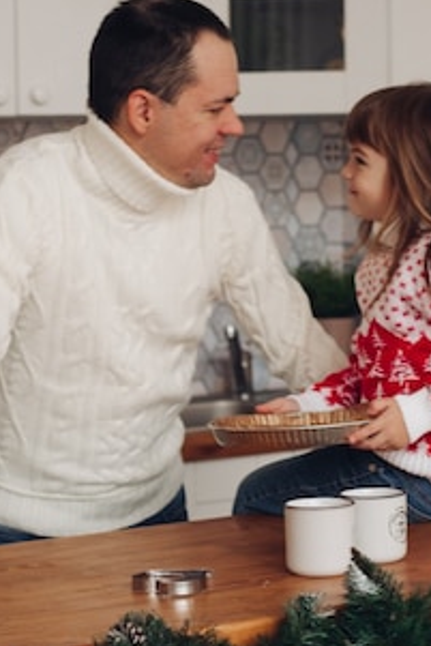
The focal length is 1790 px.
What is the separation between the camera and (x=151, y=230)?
110 inches

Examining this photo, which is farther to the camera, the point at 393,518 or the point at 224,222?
the point at 224,222

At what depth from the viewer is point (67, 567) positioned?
83.5 inches

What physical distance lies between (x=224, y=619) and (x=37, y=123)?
234 centimetres

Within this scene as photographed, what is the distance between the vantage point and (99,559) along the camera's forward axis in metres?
2.17

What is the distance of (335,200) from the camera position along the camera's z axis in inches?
173

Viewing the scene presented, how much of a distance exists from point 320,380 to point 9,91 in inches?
44.2

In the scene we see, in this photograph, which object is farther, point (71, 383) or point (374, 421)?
point (71, 383)

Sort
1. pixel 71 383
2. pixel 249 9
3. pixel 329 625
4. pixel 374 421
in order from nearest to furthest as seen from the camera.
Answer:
pixel 329 625, pixel 374 421, pixel 71 383, pixel 249 9

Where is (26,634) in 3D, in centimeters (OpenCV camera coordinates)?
(-19, 31, 178)

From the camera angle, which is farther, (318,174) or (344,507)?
(318,174)

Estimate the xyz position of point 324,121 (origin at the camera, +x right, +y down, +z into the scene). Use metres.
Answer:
(0.27, -0.49, 4.35)

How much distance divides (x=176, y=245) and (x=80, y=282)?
19 cm

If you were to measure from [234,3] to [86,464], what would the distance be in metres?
1.36

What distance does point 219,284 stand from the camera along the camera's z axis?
293 centimetres

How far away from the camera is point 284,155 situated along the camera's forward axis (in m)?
4.32

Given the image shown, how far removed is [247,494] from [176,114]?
1.87ft

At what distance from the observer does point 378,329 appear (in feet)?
8.53

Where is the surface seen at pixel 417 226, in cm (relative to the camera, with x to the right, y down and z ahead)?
(29, -14, 260)

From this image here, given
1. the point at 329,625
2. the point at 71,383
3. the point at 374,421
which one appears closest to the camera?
the point at 329,625

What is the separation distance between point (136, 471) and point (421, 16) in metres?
1.47

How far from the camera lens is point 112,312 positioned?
2749 mm

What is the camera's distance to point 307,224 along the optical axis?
4.35 m
